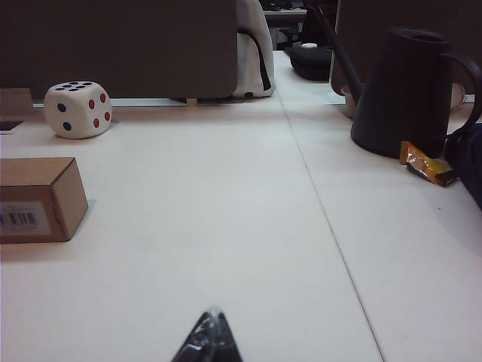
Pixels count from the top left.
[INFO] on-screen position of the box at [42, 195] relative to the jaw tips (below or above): above
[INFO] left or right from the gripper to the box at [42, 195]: left
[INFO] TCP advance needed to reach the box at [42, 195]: 21 centimetres
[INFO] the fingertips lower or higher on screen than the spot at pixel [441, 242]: lower
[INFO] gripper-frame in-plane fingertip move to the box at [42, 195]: left by 19 centimetres, down by 10 centimetres
